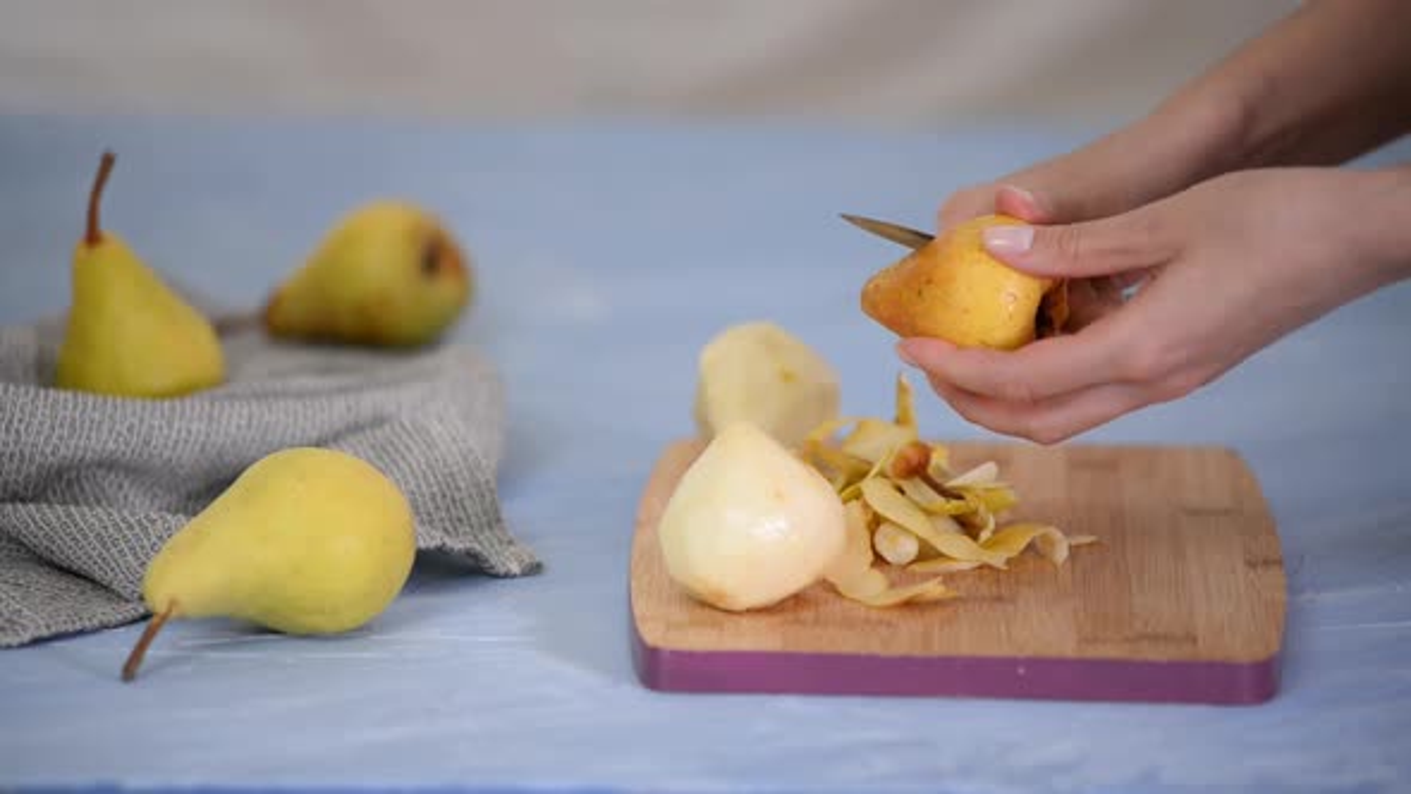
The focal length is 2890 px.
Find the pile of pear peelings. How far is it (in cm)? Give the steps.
Pixel: (917, 510)
Edges: (799, 450), (1063, 563)
Span in pixels = sqrt((1063 - 799)^2 + (563 - 450)^2) = 287 px
True span ≈ 10.8 cm
Distance = focal length * true span / span in pixels = 2890 * 10.8 / 287 = 108.8 cm
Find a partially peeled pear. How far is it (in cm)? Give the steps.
Pixel: (964, 292)
Edges: (864, 285), (1065, 302)
Span in pixels = sqrt((1065 - 864)^2 + (302 - 285)^2) = 202 px
True span ≈ 7.4 cm
Distance = focal length * true span / span in pixels = 2890 * 7.4 / 202 = 105.9 cm
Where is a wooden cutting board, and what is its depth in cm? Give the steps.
Pixel: (1015, 618)
Edges: (637, 637), (1283, 570)
Span in pixels = sqrt((1283 - 637)^2 + (637 - 570)^2) = 649 px
True span ≈ 22.9 cm
Distance = focal length * true span / span in pixels = 2890 * 22.9 / 649 = 102.0 cm
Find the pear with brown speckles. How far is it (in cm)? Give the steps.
Pixel: (376, 281)
Edges: (264, 316), (465, 254)
Span in pixels = sqrt((465 - 264)^2 + (316 - 254)^2) = 210 px
True span ≈ 10.3 cm
Distance = focal length * true span / span in pixels = 2890 * 10.3 / 210 = 141.7 cm
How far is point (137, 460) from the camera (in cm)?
113.8
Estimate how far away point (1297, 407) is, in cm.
133.1
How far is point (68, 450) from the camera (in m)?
1.120
